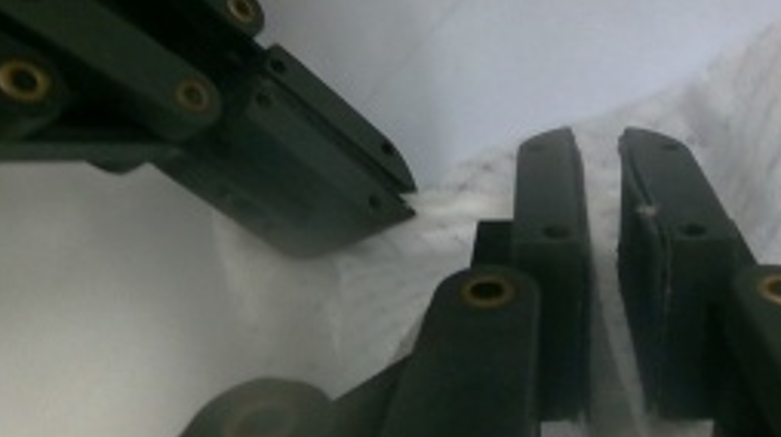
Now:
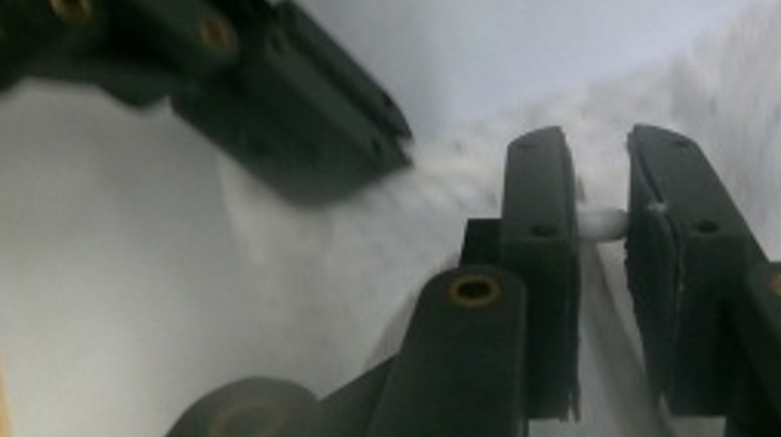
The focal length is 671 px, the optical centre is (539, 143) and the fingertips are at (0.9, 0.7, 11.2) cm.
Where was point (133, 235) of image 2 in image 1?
[128, 290]
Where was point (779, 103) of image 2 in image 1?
out of view
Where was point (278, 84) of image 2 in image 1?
[265, 143]
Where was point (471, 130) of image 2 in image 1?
[478, 168]
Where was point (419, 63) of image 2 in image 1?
[423, 104]
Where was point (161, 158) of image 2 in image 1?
[155, 214]
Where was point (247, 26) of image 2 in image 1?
[232, 82]
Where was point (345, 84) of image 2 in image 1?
[340, 135]
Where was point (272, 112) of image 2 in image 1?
[261, 172]
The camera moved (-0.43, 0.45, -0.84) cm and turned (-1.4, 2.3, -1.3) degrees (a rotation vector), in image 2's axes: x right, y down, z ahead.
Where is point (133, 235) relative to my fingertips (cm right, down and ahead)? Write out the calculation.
Match in image 1: (128, 290)
Lens distortion: small
Corrected for the turn = (128, 290) rotated by (1.4, -2.3, 1.3) degrees = (89, 267)
Disparity in x = 89 - 133 = -44 px
Pixels from centre = 89 - 539 = -450 px
Depth = (focal length * move right - pixels from centre * move ahead) / disparity = (671 * (-0.43) - (-450) * (-0.84)) / (-44) = (-288.53 - 378) / (-44) = -666.53 / (-44) = 15.1 cm
Right of the camera = (x - centre x) * depth / focal length = (133 - 539) * 15.1 / 671 = -9.1 cm
Down from the camera = (y - centre y) * depth / focal length = (235 - 143) * 15.1 / 671 = 2.1 cm
Offset = (right, down, depth) - fingertips = (-9.1, 2.1, 15.1) - (0.9, 0.7, 11.2) = (-10.0, 1.4, 3.9) cm
Between the fingers? no
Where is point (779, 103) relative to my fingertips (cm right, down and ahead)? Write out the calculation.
Match in image 1: out of view, so can't triangulate
Depth by eye ≈ 14.6 cm
Right of the camera = (x - centre x) * depth / focal length = (779 - 539) * 14.6 / 671 = 5.2 cm
Down from the camera = (y - centre y) * depth / focal length = (103 - 143) * 14.6 / 671 = -0.9 cm
Offset = (right, down, depth) - fingertips = (5.2, -0.9, 14.6) - (0.9, 0.7, 11.2) = (4.3, -1.6, 3.4) cm
Between the fingers? no
